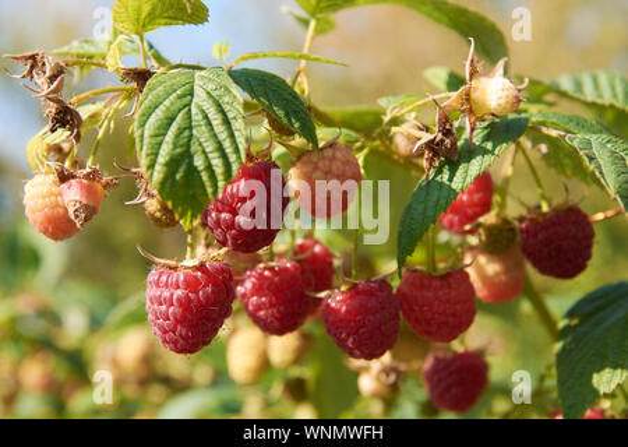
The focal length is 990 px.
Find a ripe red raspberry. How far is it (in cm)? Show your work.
Pixel: (249, 208)
Edges: (225, 246), (275, 165)
Apparent span = sqrt((275 - 225)**2 + (246 - 165)**2) = 95 px
Physical span ~ 2.2 cm
Distance = focal length * physical span / apparent span = 990 * 2.2 / 95 = 22.9 cm
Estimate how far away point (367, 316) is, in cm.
25.7
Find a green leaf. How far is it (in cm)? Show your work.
Pixel: (190, 137)
Edges: (186, 226), (194, 71)
Apparent span = sqrt((194 - 186)**2 + (226 - 71)**2) = 155 px
Physical span ~ 3.3 cm
Distance = focal length * physical span / apparent span = 990 * 3.3 / 155 = 21.1 cm
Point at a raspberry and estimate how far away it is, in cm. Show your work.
Pixel: (189, 305)
Edges: (158, 338), (223, 264)
Apparent span = sqrt((223 - 158)**2 + (338 - 264)**2) = 98 px
Physical span ~ 2.4 cm
Distance = focal length * physical span / apparent span = 990 * 2.4 / 98 = 24.2 cm
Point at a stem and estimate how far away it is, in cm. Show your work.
Pixel: (306, 52)
Edges: (304, 95), (313, 17)
Apparent span = sqrt((313 - 304)**2 + (95 - 17)**2) = 79 px
Physical span ~ 2.3 cm
Distance = focal length * physical span / apparent span = 990 * 2.3 / 79 = 28.8 cm
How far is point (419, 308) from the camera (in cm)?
26.8
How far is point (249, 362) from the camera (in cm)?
37.0
